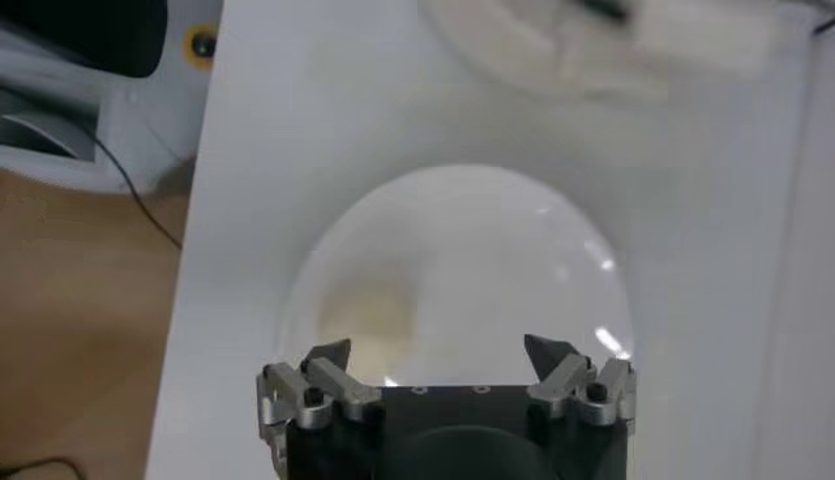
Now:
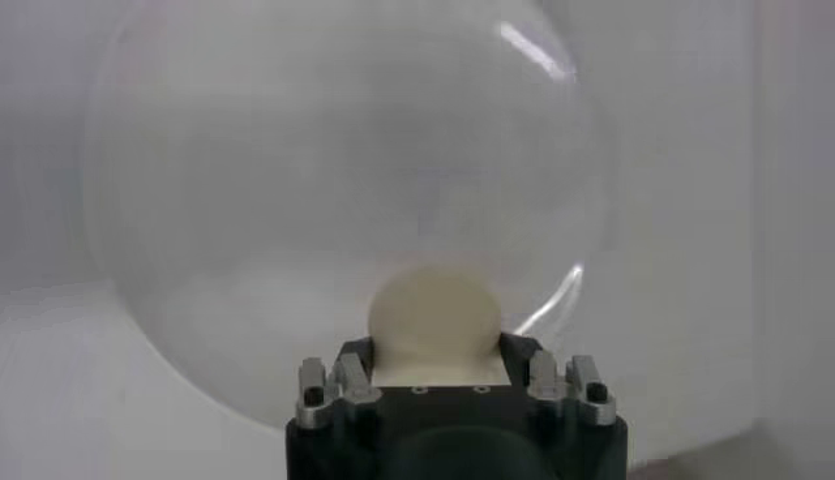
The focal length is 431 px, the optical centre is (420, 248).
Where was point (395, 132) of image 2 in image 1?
[487, 308]
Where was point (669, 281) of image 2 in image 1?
[672, 457]
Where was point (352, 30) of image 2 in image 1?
[476, 235]
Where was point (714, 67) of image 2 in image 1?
[741, 295]
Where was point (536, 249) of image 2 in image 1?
hidden
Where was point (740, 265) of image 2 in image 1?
[736, 458]
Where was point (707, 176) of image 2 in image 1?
[720, 380]
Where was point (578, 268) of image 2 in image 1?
hidden
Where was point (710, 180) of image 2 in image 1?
[722, 383]
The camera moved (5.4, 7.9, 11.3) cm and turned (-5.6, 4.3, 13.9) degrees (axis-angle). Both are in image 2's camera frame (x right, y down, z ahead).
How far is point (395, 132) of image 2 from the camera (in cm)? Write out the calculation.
Match in image 1: (487, 308)
Lens distortion: small
Without the rotation = (487, 308) rotated by (5.6, -4.3, -13.9) degrees = (461, 252)
Disparity in y = 252 - 132 = 120 px
Pixels from centre = 252 - 248 = 4 px
Depth = (focal length · move down - pixels from centre · move ahead) / disparity = (431 · 7.9 - 4 · 11.3) / 120 = (3404.9 - 45.2) / 120 = 3359.7 / 120 = 28.0 cm
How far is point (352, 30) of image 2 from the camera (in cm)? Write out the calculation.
Match in image 1: (476, 235)
Lens distortion: small
Without the rotation = (476, 235) rotated by (5.6, -4.3, -13.9) degrees = (434, 184)
Disparity in y = 184 - 30 = 154 px
Pixels from centre = 184 - 248 = -64 px
Depth = (focal length · move down - pixels from centre · move ahead) / disparity = (431 · 7.9 - (-64) · 11.3) / 154 = (3404.9 - (-723.2)) / 154 = 4128.1 / 154 = 26.8 cm
